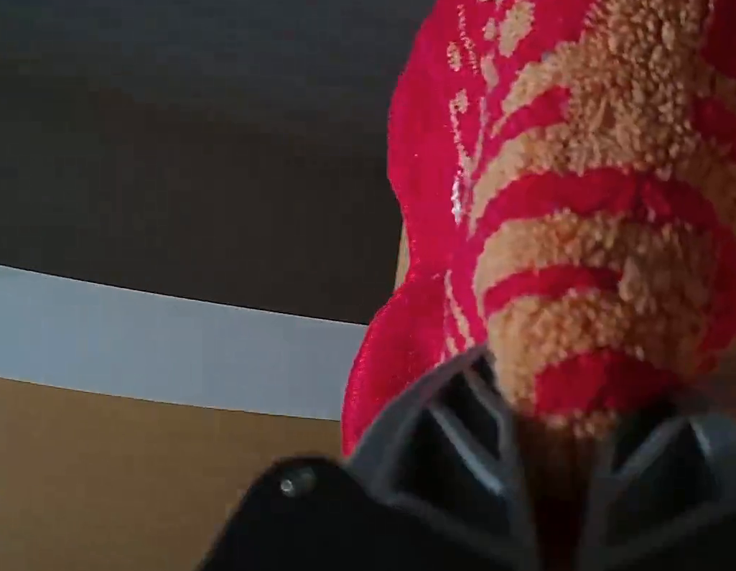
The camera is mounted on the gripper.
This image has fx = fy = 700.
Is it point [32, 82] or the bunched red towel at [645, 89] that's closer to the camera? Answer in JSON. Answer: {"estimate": "bunched red towel at [645, 89]"}
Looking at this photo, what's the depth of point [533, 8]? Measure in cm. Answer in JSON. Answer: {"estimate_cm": 11.5}
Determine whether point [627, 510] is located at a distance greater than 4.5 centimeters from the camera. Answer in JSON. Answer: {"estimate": true}
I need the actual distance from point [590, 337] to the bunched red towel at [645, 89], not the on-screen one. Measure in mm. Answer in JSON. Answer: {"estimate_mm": 39}
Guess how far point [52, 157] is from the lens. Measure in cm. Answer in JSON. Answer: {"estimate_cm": 208.9}
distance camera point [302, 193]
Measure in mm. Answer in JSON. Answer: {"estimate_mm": 2214}
